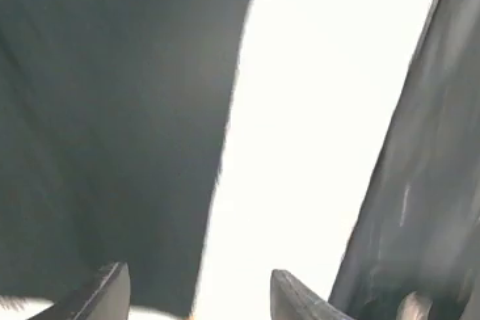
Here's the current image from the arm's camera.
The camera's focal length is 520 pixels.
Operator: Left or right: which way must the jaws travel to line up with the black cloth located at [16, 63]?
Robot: left
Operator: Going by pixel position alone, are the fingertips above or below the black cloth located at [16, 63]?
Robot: below
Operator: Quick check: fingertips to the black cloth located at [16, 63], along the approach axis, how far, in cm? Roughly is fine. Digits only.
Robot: 9
